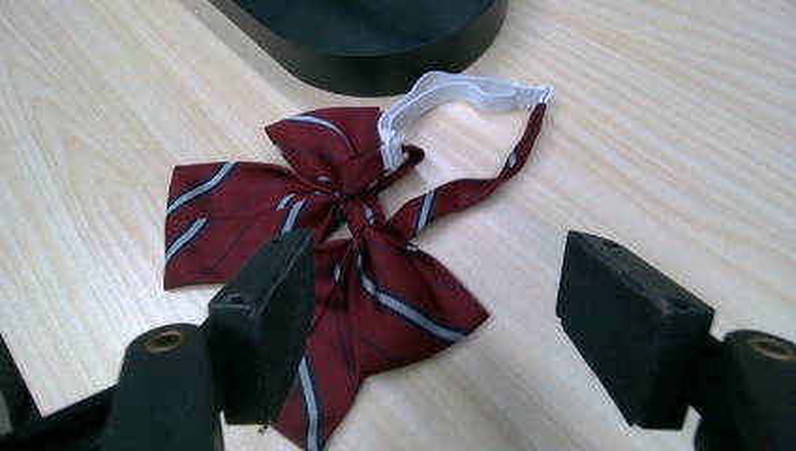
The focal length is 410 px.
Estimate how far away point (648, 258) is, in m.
0.176
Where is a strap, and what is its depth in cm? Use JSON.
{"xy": [498, 96], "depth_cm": 20.2}
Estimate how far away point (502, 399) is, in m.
0.158
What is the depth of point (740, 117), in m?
0.201
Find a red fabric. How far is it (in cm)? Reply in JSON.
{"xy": [397, 309], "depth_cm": 16.1}
